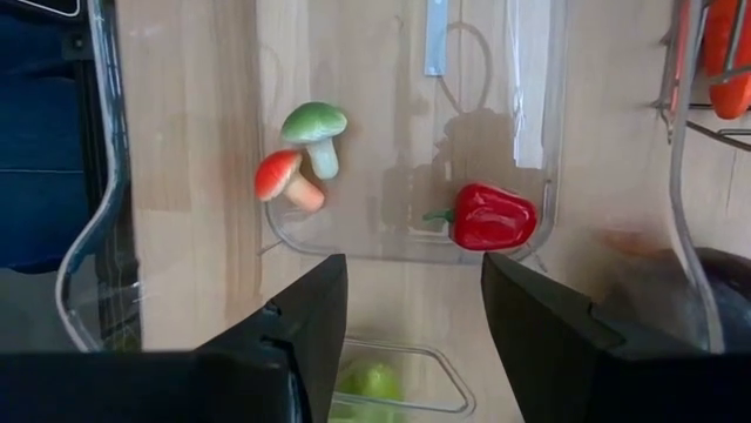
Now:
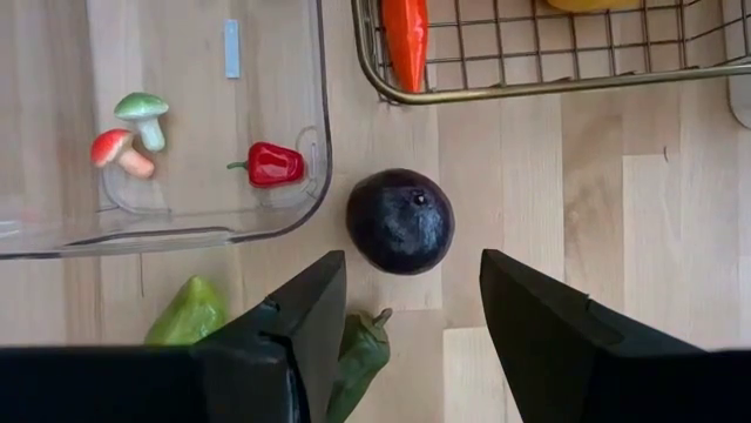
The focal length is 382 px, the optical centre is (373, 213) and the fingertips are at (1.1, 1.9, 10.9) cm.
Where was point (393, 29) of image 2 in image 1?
out of view
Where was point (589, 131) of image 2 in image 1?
out of view
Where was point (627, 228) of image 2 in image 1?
out of view
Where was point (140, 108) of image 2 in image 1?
[313, 129]
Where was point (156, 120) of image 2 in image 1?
[330, 140]
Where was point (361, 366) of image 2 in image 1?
out of view
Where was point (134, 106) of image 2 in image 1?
[306, 125]
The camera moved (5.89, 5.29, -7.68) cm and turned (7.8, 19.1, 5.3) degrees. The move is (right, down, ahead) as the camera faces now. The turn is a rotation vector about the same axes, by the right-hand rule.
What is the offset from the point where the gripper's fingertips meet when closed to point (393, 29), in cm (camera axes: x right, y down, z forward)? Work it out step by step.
Same point in image 1: out of view, so can't triangulate
Depth by eye: about 24.9 cm
Right of the camera = (x - centre x) * depth / focal length = (393 - 373) * 24.9 / 382 = 1.3 cm
Down from the camera = (y - centre y) * depth / focal length = (29 - 213) * 24.9 / 382 = -12.0 cm
Offset = (right, down, depth) - fingertips = (1.3, -12.0, 24.9) - (1.1, 1.9, 10.9) = (0.2, -13.9, 14.0) cm
Between the fingers? no
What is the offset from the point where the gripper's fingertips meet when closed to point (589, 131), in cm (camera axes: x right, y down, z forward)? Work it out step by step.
Same point in image 1: out of view, so can't triangulate
Depth by eye: about 28.4 cm
Right of the camera: about 16.2 cm
Down from the camera: about -6.2 cm
Offset = (right, down, depth) - fingertips = (16.2, -6.2, 28.4) - (1.1, 1.9, 10.9) = (15.1, -8.1, 17.5) cm
Between the fingers? no
